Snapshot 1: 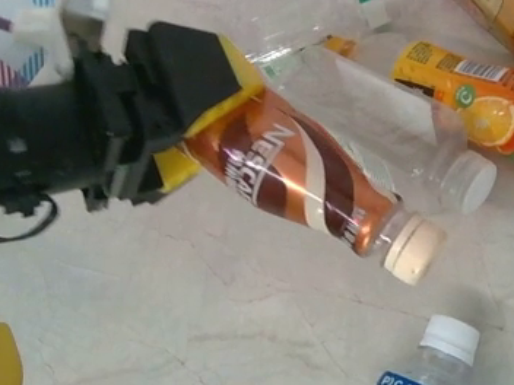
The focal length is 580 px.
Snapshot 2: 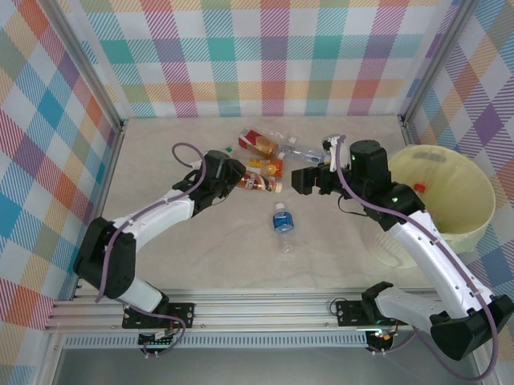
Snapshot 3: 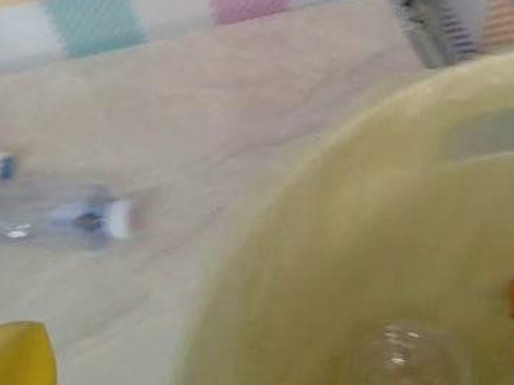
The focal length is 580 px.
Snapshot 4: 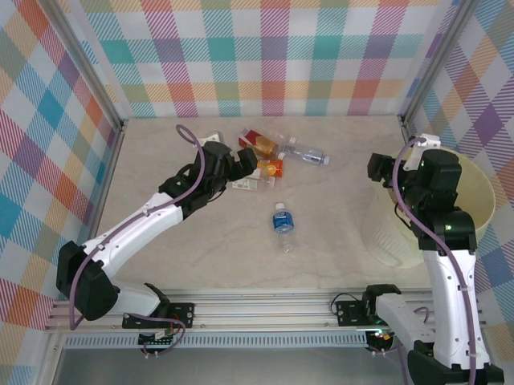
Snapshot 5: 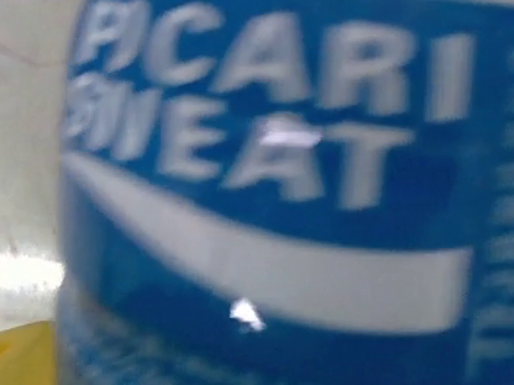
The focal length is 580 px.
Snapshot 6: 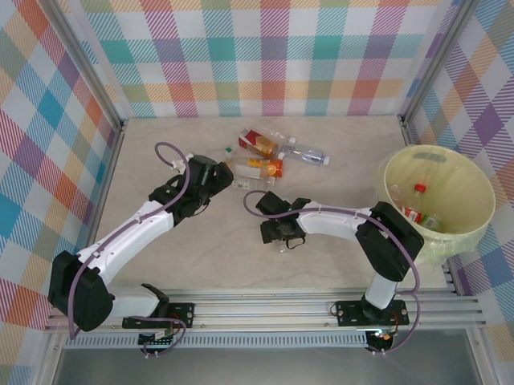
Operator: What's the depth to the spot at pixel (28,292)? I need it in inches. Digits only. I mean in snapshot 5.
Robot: 4.5
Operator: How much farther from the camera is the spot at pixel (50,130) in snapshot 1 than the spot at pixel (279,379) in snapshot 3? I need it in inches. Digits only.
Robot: 2.6
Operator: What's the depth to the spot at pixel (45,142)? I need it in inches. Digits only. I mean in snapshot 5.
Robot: 4.2
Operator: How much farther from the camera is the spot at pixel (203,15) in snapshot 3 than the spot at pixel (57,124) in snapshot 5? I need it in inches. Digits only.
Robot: 21.7
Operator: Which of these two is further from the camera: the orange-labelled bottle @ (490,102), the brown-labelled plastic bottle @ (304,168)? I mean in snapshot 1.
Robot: orange-labelled bottle
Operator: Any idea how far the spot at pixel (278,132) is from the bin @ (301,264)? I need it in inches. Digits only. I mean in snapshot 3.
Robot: 14.8
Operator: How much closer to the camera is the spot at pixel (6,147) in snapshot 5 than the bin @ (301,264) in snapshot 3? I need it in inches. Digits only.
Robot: 3.4
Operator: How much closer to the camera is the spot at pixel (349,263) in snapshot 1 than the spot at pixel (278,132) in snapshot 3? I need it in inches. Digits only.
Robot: 5.2
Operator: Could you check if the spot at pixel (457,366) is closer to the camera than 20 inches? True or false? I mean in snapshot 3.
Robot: true
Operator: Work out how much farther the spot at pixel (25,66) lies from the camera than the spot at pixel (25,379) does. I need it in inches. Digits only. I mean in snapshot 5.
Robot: 0.9
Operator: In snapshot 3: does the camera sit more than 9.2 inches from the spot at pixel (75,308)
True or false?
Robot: true
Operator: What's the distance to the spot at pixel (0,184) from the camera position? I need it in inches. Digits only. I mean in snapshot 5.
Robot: 4.3
